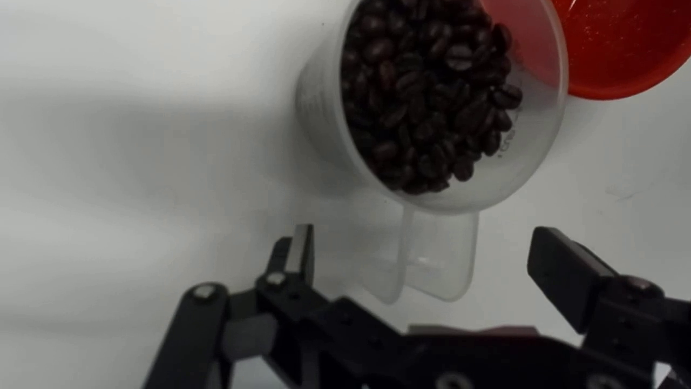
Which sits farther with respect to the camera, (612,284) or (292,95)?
(292,95)

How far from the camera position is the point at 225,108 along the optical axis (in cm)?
18.6

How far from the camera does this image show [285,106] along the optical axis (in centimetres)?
19.5

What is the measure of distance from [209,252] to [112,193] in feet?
0.165

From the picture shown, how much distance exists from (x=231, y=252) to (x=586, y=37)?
0.229m

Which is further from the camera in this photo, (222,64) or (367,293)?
(367,293)

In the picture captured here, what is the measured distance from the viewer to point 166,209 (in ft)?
0.605

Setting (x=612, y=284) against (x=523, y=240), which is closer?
(x=612, y=284)

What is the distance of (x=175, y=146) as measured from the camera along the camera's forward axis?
0.597ft

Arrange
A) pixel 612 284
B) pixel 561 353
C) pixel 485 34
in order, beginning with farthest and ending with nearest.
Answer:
pixel 485 34 → pixel 612 284 → pixel 561 353

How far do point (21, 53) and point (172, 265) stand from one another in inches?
4.21

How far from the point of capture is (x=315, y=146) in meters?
0.198

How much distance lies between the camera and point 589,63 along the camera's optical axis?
209 mm

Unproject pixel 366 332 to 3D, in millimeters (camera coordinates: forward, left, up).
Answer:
(88, -5, -30)

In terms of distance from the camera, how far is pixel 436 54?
14.2 centimetres

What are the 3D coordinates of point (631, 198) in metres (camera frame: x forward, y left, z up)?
(0.273, -0.197, -0.002)

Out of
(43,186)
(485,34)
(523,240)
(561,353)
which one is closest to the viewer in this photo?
(561,353)

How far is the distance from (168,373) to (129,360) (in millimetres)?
133

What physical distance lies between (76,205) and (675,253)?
382 millimetres

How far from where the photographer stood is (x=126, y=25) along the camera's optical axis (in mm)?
170

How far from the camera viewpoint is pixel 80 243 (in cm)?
17.6

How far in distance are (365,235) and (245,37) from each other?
0.116 meters

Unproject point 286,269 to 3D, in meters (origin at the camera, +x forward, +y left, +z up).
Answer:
(0.123, 0.018, -0.023)
